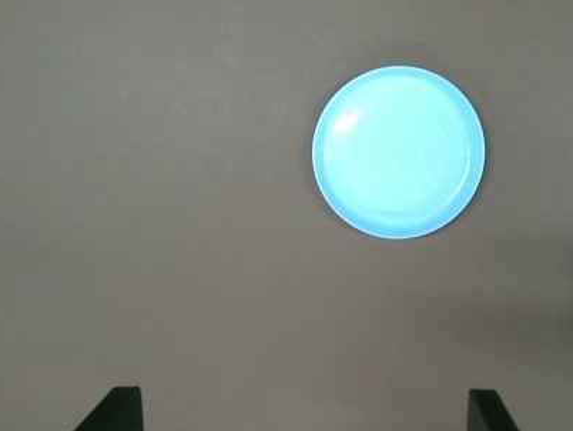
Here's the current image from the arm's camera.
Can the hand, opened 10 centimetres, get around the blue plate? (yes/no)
No

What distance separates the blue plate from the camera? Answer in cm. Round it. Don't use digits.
Sixty-one centimetres

